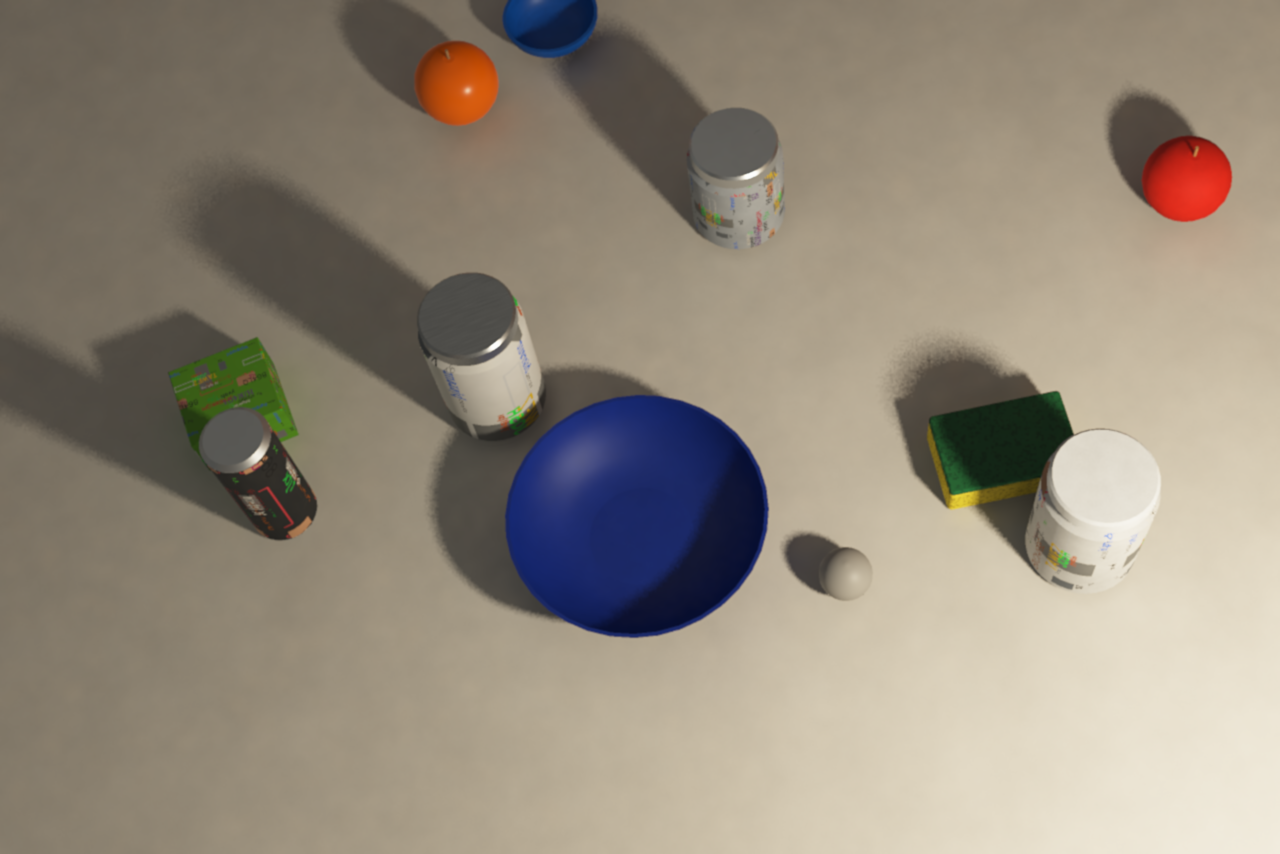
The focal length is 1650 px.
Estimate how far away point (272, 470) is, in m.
1.209
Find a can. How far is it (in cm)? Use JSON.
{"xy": [258, 473], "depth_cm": 119.8}
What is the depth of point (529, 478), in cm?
126.3
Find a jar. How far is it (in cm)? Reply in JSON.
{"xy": [1092, 510], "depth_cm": 111.3}
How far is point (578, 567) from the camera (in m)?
1.260
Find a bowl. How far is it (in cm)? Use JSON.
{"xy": [636, 516], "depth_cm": 127.6}
